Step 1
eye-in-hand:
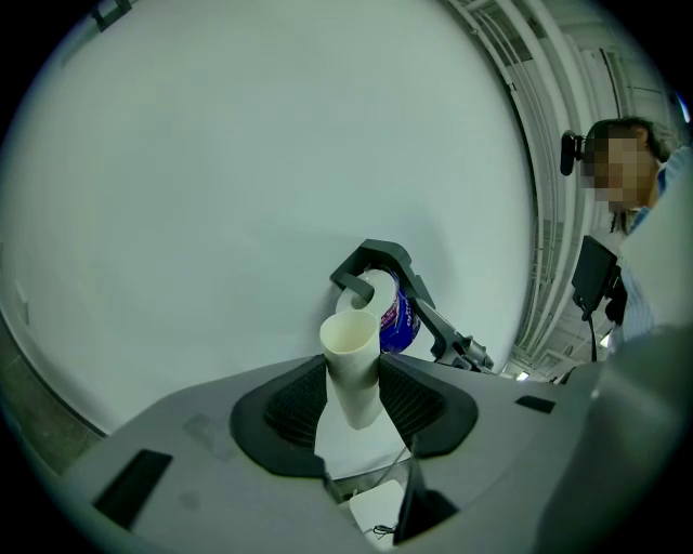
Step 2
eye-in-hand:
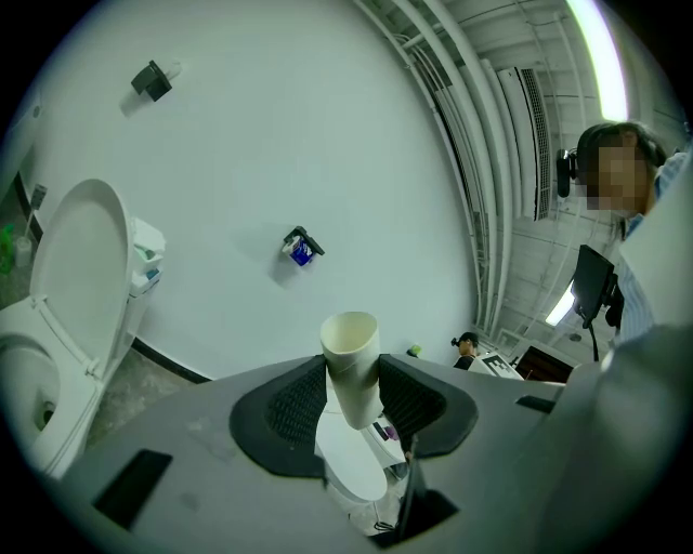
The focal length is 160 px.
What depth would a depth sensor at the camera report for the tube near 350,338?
10.8cm

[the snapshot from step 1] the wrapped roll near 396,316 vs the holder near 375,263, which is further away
the holder

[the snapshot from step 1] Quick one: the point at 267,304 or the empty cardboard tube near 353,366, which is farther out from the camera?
the point at 267,304

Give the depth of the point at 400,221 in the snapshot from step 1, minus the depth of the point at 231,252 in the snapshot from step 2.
-32.4cm

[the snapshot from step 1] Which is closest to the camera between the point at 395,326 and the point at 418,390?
the point at 418,390

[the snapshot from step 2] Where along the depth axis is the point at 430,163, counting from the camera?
108.0cm

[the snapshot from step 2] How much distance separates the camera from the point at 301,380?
7.7cm

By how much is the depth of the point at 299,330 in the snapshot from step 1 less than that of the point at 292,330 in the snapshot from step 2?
63.9cm

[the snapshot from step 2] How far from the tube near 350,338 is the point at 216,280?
80.7cm

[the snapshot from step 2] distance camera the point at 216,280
63.0cm

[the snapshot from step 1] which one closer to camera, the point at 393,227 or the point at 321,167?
the point at 321,167

